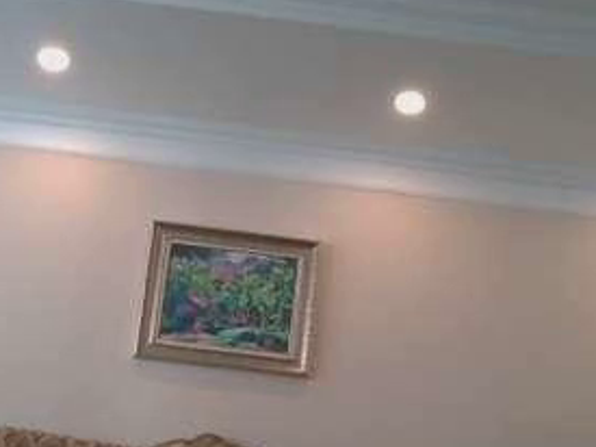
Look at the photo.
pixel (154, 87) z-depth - 3.8 metres
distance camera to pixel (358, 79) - 3.6 metres
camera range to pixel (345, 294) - 4.0 metres
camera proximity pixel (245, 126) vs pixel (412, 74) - Pixel (412, 74)
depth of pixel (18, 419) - 3.5 metres
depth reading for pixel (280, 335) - 3.8 metres
